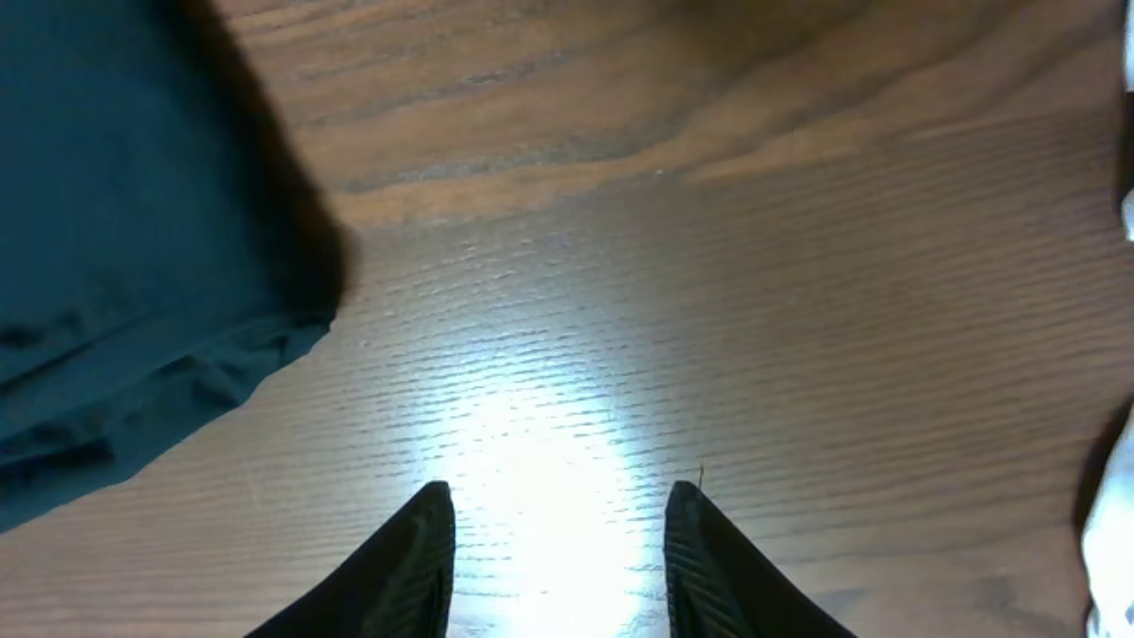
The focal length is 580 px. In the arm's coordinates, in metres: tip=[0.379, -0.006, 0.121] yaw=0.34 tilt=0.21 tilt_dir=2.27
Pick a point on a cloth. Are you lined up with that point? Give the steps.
Cloth: at (170, 293)
Spot straight below the gripper: (589, 329)
Offset right in the picture ≈ -0.142 m
Offset up in the picture ≈ 0.018 m
Picture right, in the arm's axes = (cos(yaw), sin(yaw)) = (cos(0.34), sin(0.34)) = (0.943, 0.333)
Picture up, in the arm's axes = (-sin(yaw), cos(yaw)) = (-0.333, 0.943)
Move = offset right * picture right + offset up * picture up = -0.142 * (0.943, 0.333) + 0.018 * (-0.333, 0.943) = (-0.140, -0.030) m
New position = tip + move = (0.379, -0.006) + (-0.140, -0.030) = (0.239, -0.036) m
Length of the move = sqrt((-0.140)^2 + (-0.030)^2) = 0.143 m
Lined up (within 0.02 m)? 0.143 >= 0.02, so no
